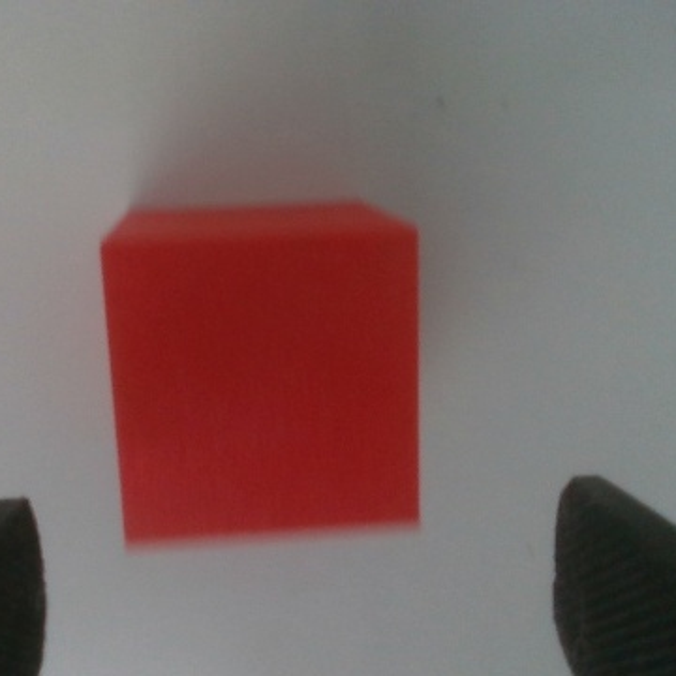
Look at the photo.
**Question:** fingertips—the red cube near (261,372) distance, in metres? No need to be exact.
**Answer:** Approximately 0.03 metres.

